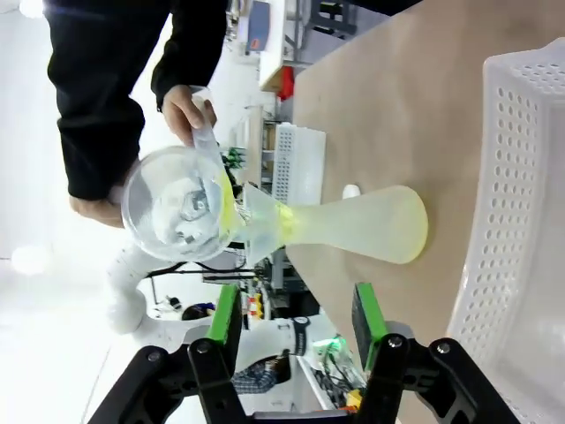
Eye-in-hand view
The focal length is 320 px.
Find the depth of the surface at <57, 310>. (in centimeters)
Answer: 355.6 cm
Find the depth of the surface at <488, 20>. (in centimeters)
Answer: 24.2 cm
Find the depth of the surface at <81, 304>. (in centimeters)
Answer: 395.3 cm
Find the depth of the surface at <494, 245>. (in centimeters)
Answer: 21.4 cm
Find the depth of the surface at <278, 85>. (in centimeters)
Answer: 427.3 cm
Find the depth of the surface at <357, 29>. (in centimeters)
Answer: 223.1 cm
